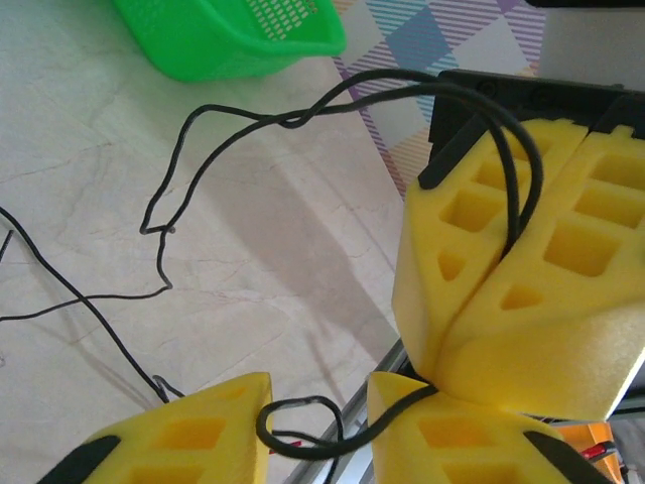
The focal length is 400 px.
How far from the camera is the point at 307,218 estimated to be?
44.2cm

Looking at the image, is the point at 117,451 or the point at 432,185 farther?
the point at 432,185

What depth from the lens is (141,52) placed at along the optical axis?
13.55 inches

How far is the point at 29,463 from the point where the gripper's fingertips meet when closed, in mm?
181

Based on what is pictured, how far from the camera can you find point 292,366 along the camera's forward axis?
33.9 centimetres

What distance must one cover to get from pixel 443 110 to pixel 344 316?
1.044 ft

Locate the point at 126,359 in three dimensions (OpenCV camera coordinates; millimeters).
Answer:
(-116, 71, 239)

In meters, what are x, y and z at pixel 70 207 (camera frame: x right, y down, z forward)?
(-0.156, -0.023, 0.247)

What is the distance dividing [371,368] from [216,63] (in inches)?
13.13

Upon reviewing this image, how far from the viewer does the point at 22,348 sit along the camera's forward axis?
0.663 feet

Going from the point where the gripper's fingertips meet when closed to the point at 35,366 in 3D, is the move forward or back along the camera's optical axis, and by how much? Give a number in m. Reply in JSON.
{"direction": "forward", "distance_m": 0.111}

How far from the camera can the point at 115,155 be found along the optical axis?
28.6 centimetres

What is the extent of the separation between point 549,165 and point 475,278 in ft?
0.112

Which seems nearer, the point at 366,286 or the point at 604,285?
the point at 604,285

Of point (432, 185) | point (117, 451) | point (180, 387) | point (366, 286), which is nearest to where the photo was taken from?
point (117, 451)

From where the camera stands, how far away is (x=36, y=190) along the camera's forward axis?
0.776 ft

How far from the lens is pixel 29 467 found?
187 mm

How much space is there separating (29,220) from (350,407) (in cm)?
29.9

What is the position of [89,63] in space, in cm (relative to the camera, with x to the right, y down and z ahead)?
(-17.4, -13.8, 29.9)

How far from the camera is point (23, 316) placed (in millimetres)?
207

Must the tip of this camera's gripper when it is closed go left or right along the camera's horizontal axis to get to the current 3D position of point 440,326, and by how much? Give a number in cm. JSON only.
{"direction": "right", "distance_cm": 2.0}

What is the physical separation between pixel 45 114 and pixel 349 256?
32.5 cm

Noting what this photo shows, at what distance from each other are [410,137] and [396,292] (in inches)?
26.95

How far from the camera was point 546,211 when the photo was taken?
75 mm

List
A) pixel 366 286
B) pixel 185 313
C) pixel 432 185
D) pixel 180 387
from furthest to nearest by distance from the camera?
pixel 366 286
pixel 185 313
pixel 180 387
pixel 432 185

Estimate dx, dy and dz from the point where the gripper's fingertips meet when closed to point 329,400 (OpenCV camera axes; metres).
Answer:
(0.010, 0.103, 0.255)

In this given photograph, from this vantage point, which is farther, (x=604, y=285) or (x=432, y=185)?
(x=432, y=185)
